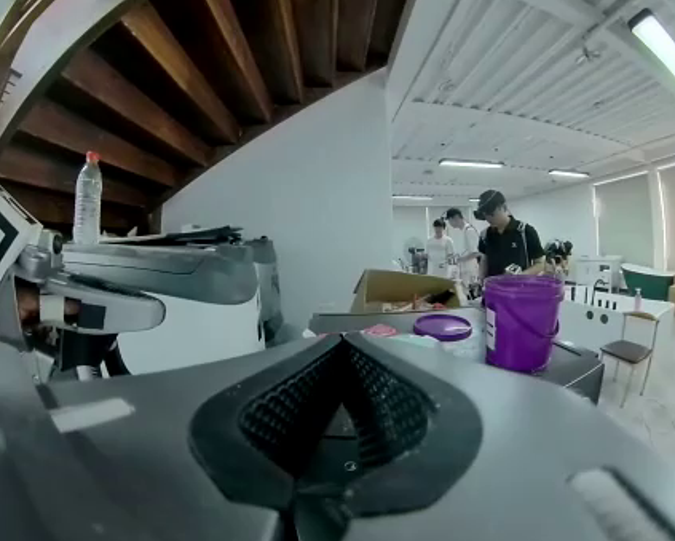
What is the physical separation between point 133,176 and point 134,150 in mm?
325

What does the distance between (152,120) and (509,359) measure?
5.188ft

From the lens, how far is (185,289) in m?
0.430

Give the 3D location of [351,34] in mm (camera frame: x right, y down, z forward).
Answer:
(75, -1411, 1023)

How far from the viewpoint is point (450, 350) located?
0.518m

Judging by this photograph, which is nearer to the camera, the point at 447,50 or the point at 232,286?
the point at 232,286

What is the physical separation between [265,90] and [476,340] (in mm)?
1662

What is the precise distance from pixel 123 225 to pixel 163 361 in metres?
1.808

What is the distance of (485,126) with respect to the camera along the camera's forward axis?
8.089 feet

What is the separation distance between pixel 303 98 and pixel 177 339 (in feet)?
5.537

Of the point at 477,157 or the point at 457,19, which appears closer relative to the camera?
the point at 457,19

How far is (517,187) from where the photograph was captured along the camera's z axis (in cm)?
390.2

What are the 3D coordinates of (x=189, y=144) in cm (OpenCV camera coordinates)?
(-92.8, -72.9, 121.6)

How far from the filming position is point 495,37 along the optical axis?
1.036m

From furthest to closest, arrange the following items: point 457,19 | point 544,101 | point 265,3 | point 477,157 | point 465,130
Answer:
1. point 477,157
2. point 465,130
3. point 544,101
4. point 457,19
5. point 265,3

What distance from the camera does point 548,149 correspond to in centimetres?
284.5

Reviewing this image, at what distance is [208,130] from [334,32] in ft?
3.121

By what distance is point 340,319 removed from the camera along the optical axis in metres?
0.760

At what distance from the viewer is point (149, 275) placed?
1.333 ft

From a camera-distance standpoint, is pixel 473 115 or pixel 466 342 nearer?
pixel 466 342

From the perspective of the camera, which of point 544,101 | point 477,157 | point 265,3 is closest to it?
point 265,3

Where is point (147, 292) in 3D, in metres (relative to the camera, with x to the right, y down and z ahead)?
(-0.347, 0.055, 0.390)

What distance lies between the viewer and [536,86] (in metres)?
1.491
